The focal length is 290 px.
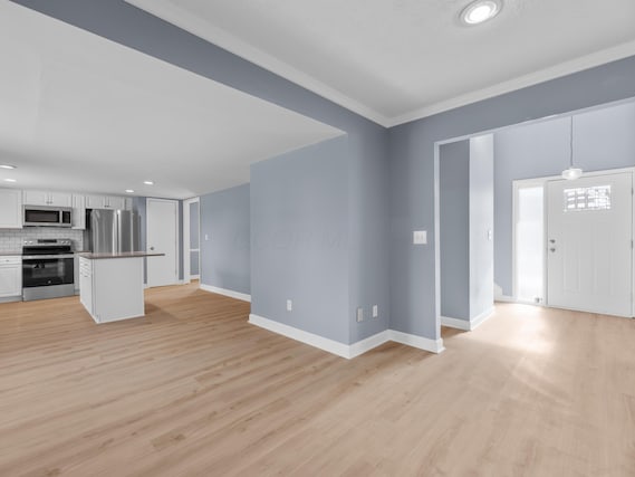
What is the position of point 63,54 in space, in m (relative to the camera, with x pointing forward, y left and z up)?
(1.52, 1.39, 1.00)

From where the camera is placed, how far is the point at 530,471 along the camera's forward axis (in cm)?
148

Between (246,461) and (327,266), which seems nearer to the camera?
(246,461)

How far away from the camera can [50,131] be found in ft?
8.77

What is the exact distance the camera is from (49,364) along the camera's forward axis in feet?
8.40

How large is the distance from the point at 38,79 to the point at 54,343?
2.76 m

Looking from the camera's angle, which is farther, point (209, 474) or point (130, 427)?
point (130, 427)

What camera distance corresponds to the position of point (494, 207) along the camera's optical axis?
5396 millimetres

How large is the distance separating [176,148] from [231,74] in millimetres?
1767

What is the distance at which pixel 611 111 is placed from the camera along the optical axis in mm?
4396

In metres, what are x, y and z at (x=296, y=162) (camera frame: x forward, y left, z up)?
(3.34, 0.26, 0.87)

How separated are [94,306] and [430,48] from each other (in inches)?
187

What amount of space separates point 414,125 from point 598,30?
1414 mm

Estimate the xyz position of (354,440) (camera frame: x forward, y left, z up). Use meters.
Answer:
(1.69, -0.20, -1.16)

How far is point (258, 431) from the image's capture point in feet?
5.71

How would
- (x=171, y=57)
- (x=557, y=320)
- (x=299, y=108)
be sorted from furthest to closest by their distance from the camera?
(x=557, y=320), (x=299, y=108), (x=171, y=57)

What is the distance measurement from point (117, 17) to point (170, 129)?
4.44 ft

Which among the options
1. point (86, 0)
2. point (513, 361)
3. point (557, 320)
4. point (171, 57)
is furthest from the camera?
point (557, 320)

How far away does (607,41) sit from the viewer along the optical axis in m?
2.02

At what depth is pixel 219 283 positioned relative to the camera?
6141 mm

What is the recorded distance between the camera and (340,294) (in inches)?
114

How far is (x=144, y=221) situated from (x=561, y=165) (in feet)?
27.3

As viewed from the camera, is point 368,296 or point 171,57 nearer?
point 171,57
